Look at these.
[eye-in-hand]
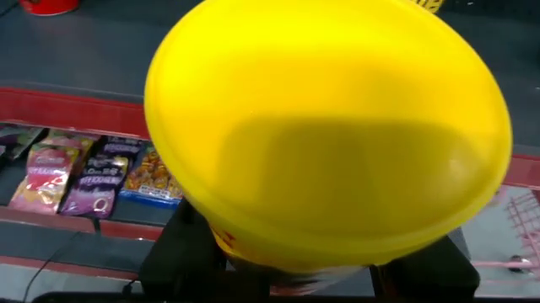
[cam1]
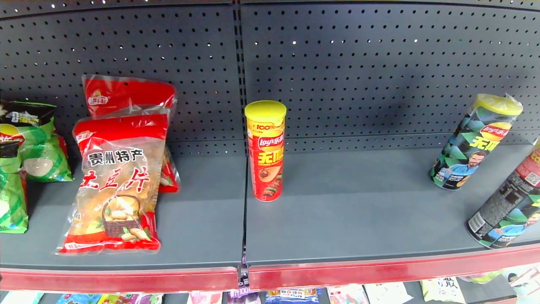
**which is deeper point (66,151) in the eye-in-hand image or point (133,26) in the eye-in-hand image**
point (66,151) in the eye-in-hand image

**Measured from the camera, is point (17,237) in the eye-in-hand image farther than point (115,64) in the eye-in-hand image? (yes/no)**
yes

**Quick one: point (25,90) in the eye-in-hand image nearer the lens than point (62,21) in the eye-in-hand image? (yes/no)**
yes

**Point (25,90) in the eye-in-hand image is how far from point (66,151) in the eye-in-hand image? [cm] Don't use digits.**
forty-six centimetres

